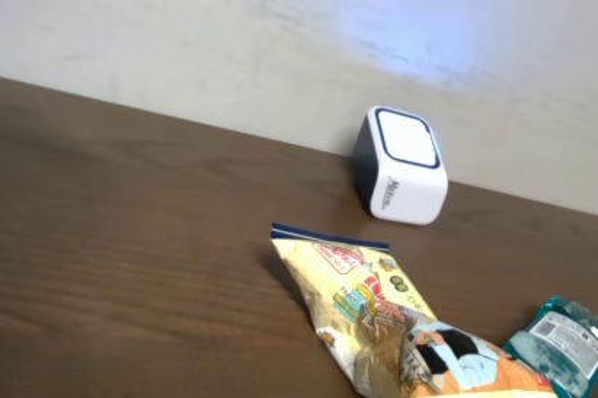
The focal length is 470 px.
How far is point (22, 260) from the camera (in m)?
0.303
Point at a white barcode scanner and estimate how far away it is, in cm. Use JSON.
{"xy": [400, 179], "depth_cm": 48.9}
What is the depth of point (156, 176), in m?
0.434
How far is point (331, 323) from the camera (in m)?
0.337
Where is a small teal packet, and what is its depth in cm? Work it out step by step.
Location: (569, 346)
Edges: (536, 318), (597, 378)
Size in pixels = √((597 − 536)² + (378 − 318)²) = 86 px
Real size ≈ 6.5 cm
Distance = focal length × real size ÷ size in pixels = 470 × 6.5 ÷ 86 = 35.5 cm
